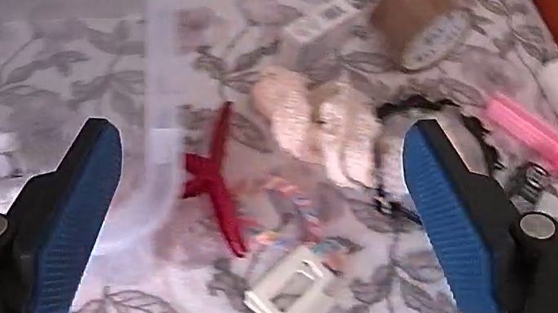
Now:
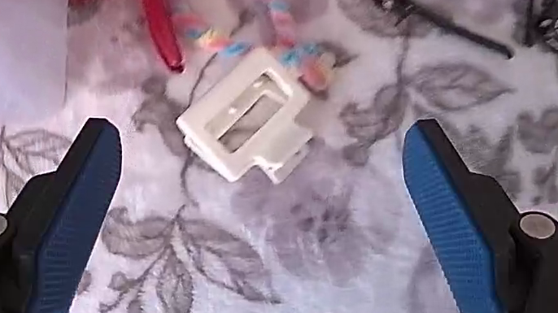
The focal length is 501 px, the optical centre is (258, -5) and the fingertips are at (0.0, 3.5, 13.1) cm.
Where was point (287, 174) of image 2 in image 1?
out of view
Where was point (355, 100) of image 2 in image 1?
[360, 276]
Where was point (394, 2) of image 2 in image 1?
[390, 209]
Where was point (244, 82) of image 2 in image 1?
[291, 269]
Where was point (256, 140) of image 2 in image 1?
[298, 305]
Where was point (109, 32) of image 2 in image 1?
[187, 224]
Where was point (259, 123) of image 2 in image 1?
[298, 293]
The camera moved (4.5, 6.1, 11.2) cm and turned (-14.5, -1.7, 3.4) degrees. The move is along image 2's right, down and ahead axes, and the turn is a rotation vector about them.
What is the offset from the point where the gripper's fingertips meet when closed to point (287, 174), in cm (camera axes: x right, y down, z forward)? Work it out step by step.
Match in image 1: out of view, so can't triangulate
Depth by eye ≈ 22.0 cm
Right of the camera ≈ 1.3 cm
Down from the camera ≈ 8.2 cm
Offset = (right, down, depth) - fingertips = (1.3, 8.2, 22.0) - (0.0, 3.5, 13.1) = (1.3, 4.7, 8.9) cm
Between the fingers? no
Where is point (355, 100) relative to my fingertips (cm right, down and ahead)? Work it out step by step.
Match in image 1: (360, 276)
Lens distortion: too large to triangulate
Depth by eye ≈ 23.9 cm
Right of the camera = (x - centre x) * depth / focal length = (355 - 258) * 23.9 / 501 = 4.6 cm
Down from the camera = (y - centre y) * depth / focal length = (100 - (-5)) * 23.9 / 501 = 5.0 cm
Offset = (right, down, depth) - fingertips = (4.6, 5.0, 23.9) - (0.0, 3.5, 13.1) = (4.6, 1.5, 10.8) cm
Between the fingers? no
